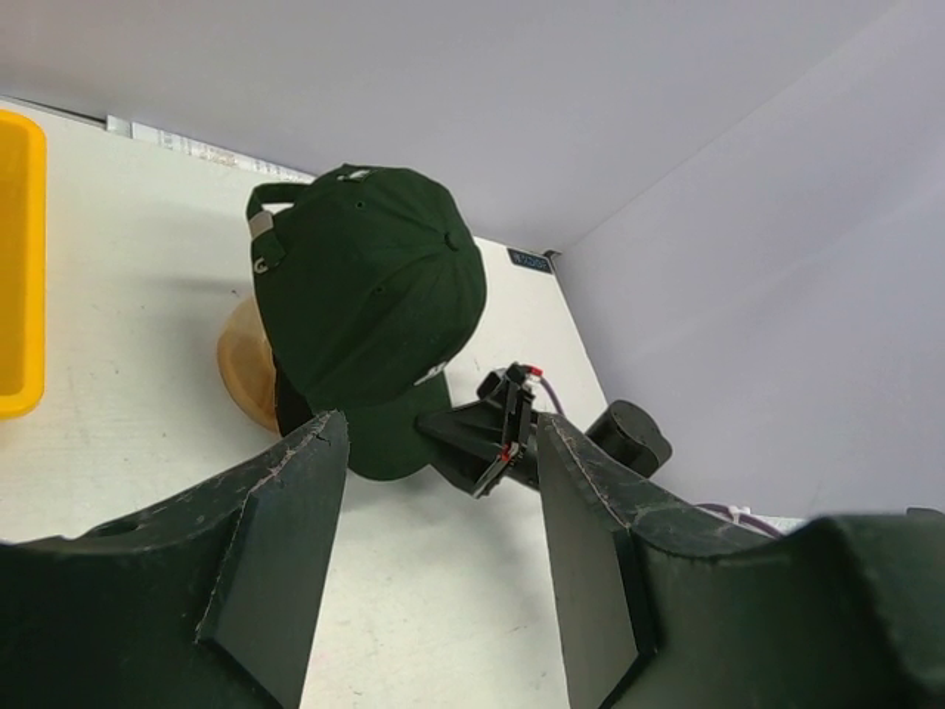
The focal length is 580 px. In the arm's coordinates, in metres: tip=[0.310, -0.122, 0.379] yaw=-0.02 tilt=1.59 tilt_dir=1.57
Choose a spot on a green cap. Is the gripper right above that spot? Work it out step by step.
Green cap: pixel (369, 276)
Where the gripper would land: (86, 672)
Error right in the picture: about 0.042 m
Error up in the picture: about 0.212 m
Picture right, in the arm's axes = (cos(yaw), sin(yaw)) = (cos(-0.02), sin(-0.02)) = (1.000, -0.020)
Picture up, in the arm's axes = (-sin(yaw), cos(yaw)) = (0.020, 1.000)
Move = error right * picture right + error up * picture up = 0.042 * (1.000, -0.020) + 0.212 * (0.020, 1.000) = (0.046, 0.211) m
Goal = tip + move = (0.310, -0.122) + (0.046, 0.211) = (0.356, 0.089) m
Length of the move = sqrt(0.046^2 + 0.211^2) = 0.216 m
Lined up (within 0.02 m)? 0.216 >= 0.02, so no
